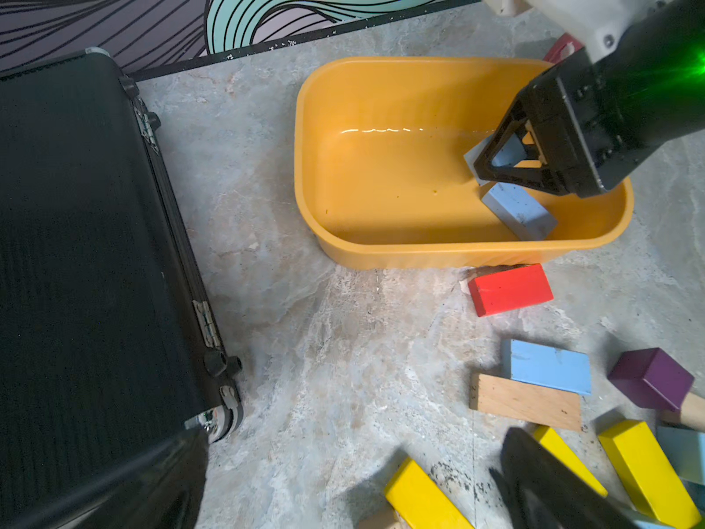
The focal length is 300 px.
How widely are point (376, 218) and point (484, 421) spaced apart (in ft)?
0.576

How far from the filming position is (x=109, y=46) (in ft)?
1.047

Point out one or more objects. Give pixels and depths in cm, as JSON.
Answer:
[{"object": "blue brick", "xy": [517, 211], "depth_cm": 26.1}]

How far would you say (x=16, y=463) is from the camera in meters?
0.148

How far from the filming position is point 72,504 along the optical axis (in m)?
0.146

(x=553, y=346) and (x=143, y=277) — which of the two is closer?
(x=143, y=277)

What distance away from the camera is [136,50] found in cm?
33.0

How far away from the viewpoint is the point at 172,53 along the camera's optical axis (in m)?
0.344

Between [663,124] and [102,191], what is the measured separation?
318 millimetres

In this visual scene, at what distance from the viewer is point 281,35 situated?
37.2cm

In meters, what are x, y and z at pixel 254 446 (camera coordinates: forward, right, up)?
(0.211, -0.070, -0.122)

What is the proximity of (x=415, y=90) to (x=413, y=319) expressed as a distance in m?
0.190

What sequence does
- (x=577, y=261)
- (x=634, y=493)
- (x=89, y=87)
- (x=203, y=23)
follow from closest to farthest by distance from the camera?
(x=634, y=493)
(x=89, y=87)
(x=577, y=261)
(x=203, y=23)

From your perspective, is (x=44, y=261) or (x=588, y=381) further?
(x=588, y=381)

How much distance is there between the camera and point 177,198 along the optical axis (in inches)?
10.76

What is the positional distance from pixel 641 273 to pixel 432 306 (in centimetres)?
19.7

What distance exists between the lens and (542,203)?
281 millimetres

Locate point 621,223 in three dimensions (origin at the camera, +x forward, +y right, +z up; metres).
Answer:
(0.205, 0.187, 0.027)
